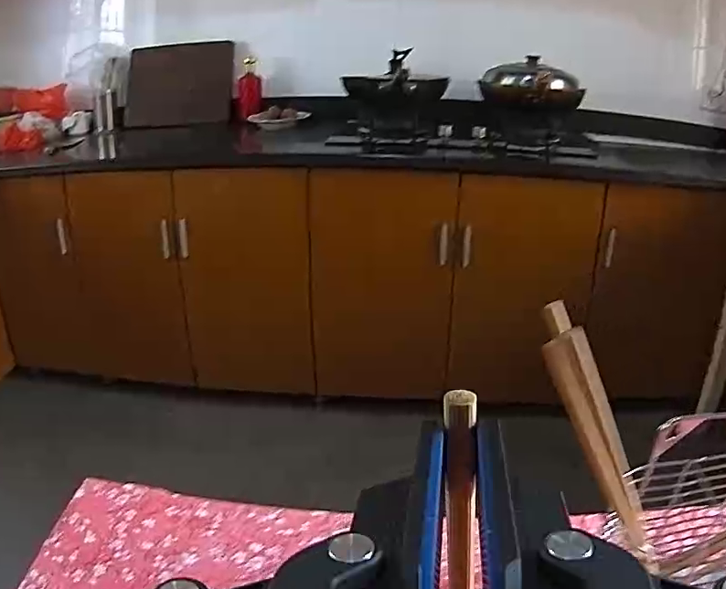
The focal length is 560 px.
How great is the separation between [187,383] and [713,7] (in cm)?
217.0

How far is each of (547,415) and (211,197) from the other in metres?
1.112

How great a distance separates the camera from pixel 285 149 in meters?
1.406

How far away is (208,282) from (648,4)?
166.7 centimetres

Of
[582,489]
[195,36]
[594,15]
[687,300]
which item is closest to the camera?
[582,489]

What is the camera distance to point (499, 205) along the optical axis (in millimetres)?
1340

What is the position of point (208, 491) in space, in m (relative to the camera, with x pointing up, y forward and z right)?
(-0.474, 1.289, -0.392)

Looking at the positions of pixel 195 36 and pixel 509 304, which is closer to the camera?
pixel 509 304

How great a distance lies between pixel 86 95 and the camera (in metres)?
1.835

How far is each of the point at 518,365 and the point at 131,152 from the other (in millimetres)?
1265

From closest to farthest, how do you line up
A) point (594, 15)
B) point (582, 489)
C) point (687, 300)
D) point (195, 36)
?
point (582, 489) < point (687, 300) < point (594, 15) < point (195, 36)

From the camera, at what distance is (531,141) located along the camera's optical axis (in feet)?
4.765

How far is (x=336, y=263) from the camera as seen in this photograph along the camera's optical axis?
1.448 metres

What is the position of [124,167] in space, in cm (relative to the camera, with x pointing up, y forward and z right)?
(33.6, 140.9, -65.5)

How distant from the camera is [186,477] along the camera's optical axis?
4.383 ft

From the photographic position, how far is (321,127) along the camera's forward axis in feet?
5.434

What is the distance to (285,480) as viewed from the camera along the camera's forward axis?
1.339 m

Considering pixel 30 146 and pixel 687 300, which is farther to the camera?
pixel 30 146

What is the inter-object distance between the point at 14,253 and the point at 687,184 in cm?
198.0

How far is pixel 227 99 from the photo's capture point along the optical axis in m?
1.787

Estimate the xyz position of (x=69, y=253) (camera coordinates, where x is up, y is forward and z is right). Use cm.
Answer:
(12.0, 152.7, -88.9)

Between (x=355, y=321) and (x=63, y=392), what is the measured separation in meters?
1.025
